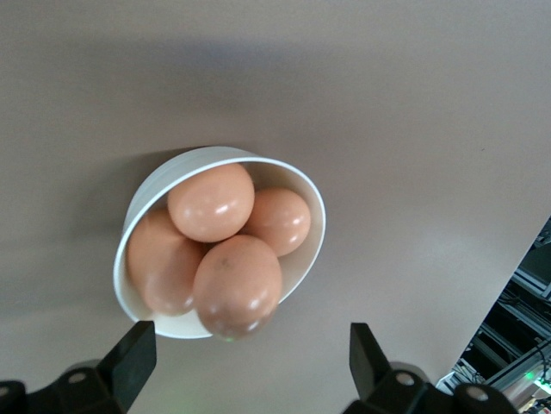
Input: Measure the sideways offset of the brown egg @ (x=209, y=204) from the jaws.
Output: 0.8 inches left
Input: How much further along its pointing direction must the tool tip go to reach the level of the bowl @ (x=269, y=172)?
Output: approx. 1.4 inches
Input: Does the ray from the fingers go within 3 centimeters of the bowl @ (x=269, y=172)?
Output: no
